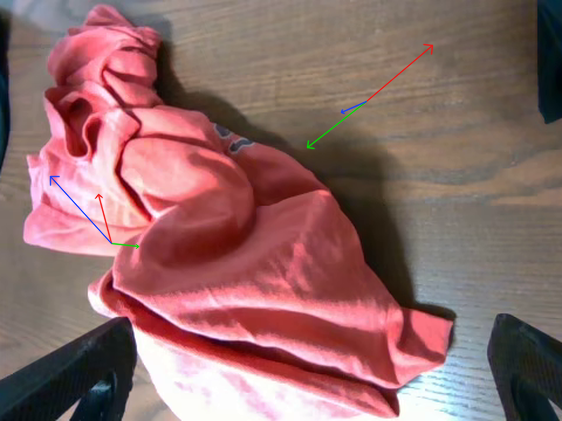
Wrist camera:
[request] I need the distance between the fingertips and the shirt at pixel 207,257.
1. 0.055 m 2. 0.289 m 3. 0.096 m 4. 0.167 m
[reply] 4. 0.167 m
